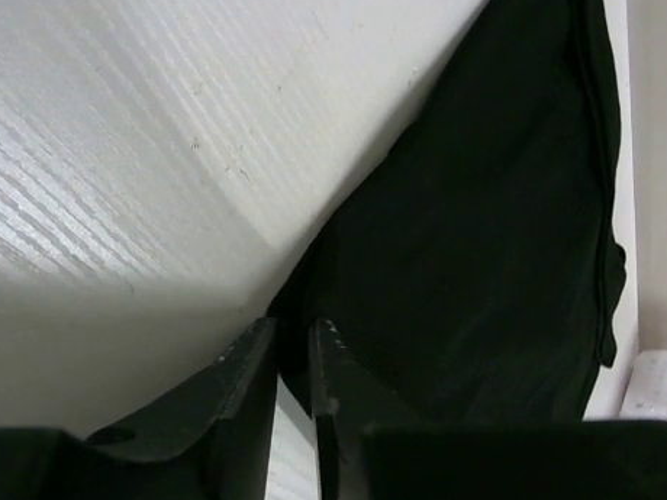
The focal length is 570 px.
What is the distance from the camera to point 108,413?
11.6 cm

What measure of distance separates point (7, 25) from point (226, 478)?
78 mm

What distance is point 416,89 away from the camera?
0.191 meters

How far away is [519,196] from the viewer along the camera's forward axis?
26.8cm

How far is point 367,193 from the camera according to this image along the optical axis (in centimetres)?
17.5

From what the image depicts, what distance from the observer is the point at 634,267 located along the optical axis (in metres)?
0.594

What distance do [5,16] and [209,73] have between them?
1.67 inches

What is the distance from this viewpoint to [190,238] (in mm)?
126

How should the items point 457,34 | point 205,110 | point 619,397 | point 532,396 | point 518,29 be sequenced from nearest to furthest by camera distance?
1. point 205,110
2. point 457,34
3. point 518,29
4. point 532,396
5. point 619,397

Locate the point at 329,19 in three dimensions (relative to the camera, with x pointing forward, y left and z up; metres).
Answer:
(0.151, 0.001, 0.061)

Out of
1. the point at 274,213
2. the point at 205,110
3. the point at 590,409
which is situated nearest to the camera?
the point at 205,110

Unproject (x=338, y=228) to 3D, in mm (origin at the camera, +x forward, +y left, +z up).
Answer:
(166, -1, 6)

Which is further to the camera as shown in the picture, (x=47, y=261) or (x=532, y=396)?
(x=532, y=396)

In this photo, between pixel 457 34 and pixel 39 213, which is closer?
pixel 39 213

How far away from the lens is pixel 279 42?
0.137 m

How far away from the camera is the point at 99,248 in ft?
0.354

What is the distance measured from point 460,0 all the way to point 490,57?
2.9cm

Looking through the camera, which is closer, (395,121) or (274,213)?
(274,213)

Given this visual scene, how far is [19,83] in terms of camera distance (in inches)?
3.60

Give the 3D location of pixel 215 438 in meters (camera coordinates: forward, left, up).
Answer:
(0.071, 0.015, -0.024)

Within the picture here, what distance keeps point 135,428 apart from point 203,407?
0.039 ft

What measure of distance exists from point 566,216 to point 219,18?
0.261 metres

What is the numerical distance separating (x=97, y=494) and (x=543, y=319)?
314mm
